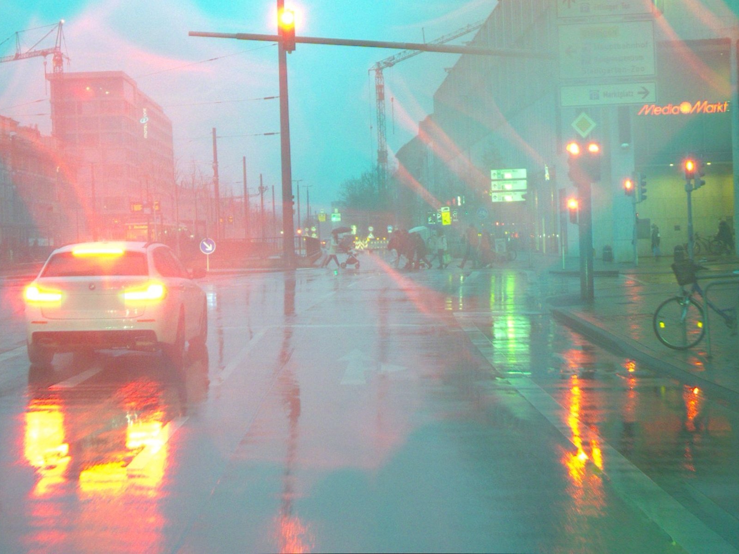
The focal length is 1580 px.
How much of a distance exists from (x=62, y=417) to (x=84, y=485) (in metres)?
0.84

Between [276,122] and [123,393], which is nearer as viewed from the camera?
[123,393]

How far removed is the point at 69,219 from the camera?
18.3 meters

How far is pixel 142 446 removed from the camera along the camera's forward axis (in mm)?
18318

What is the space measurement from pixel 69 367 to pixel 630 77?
17.6 metres

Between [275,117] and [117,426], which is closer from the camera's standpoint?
[117,426]

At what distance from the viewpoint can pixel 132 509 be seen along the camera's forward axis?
18304 mm

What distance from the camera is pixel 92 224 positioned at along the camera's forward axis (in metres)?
18.4

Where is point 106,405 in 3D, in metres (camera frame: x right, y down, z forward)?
(-3.04, 1.47, 18.34)

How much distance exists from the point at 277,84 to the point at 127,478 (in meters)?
44.7

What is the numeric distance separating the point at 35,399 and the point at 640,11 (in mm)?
18509

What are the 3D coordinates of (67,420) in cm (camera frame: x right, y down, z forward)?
(-349, 165, 1833)

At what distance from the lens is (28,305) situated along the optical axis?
18245 millimetres

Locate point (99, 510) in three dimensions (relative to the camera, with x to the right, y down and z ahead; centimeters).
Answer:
(-310, 267, 1827)

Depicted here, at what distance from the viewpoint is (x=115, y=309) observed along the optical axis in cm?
1833

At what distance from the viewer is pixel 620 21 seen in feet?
107

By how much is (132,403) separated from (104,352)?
68 cm

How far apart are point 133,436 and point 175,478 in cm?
69

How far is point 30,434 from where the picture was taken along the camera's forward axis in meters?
18.2

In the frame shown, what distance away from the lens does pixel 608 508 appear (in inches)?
1300

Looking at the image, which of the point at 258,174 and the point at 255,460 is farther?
the point at 258,174
